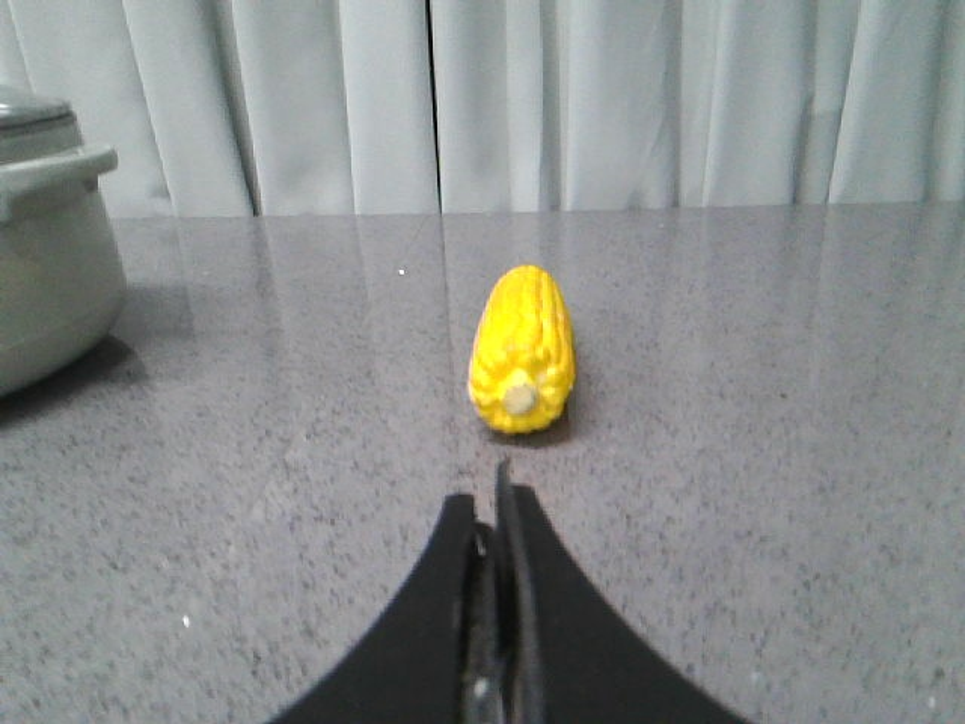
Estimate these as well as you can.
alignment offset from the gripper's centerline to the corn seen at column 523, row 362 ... 0.6 inches right, then 2.0 inches down
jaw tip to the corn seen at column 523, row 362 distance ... 8.3 inches
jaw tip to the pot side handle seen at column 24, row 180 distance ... 13.1 inches
